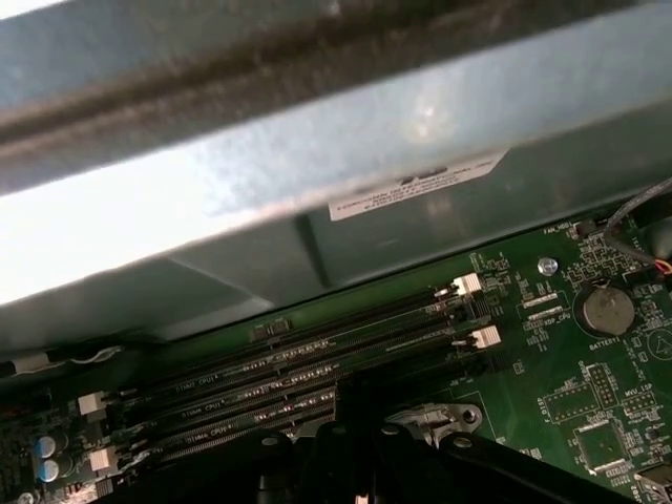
Tell me how far into the scene the surface at [438, 212] sits, measured from the camera. In mm, please. Tell me briefly.
Answer: Around 98 millimetres.
Is it the surface at [167, 361] or the surface at [271, 68] that's closer to the camera? Tell me briefly.
Answer: The surface at [271, 68], by the look of it.
camera to the surface at [464, 202] distance pls
In mm, please. Tell me briefly.
Answer: Close to 95 millimetres.
Checking: how far is the surface at [620, 476] from my camera right now? In mm, please. Tell me briefly.
Answer: Approximately 161 millimetres.
How far away does the surface at [423, 341] sit from the point where this was shot? In mm, please. Tell me briefly.
Answer: It's about 169 millimetres away.
